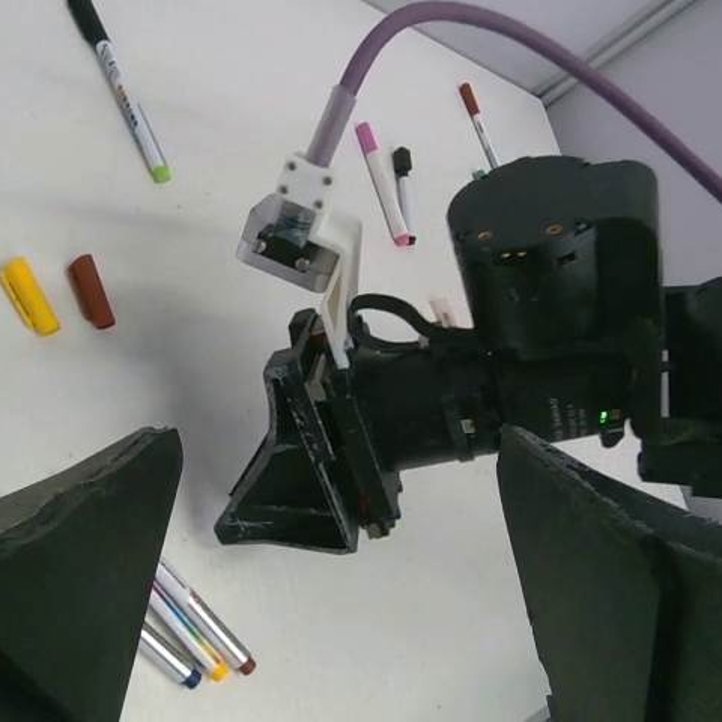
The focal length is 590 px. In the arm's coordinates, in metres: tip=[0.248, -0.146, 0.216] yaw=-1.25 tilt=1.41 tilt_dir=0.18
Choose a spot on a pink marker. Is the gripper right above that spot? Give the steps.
Pink marker: at (382, 179)
Where the gripper would land: (82, 547)
Error right in the image ≈ 0.191 m
Error up in the image ≈ 0.346 m
Image right, in the arm's axes = (cos(yaw), sin(yaw)) = (cos(-1.25), sin(-1.25)) = (0.315, -0.949)
Image up, in the arm's axes = (-sin(yaw), cos(yaw)) = (0.949, 0.315)
Move = error right × image right + error up × image up = 0.191 × (0.315, -0.949) + 0.346 × (0.949, 0.315) = (0.389, -0.072) m
Target = tip + move = (0.248, -0.146) + (0.389, -0.072) = (0.637, -0.218) m
Length of the move = √(0.389² + (-0.072)²) = 0.396 m
Lined up (within 0.02 m)? 0.396 ≥ 0.02, so no
